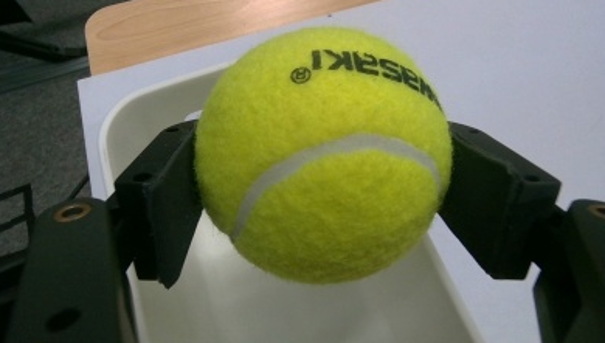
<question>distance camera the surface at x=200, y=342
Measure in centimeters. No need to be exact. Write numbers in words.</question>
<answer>Seventeen centimetres</answer>
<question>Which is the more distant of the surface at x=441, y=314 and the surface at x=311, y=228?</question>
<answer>The surface at x=441, y=314</answer>
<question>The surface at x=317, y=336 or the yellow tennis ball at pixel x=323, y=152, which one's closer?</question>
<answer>The yellow tennis ball at pixel x=323, y=152</answer>
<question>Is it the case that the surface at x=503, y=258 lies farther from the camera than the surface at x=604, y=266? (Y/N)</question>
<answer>Y</answer>
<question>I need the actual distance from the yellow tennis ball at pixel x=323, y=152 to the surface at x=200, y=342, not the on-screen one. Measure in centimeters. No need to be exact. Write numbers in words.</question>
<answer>Fourteen centimetres</answer>
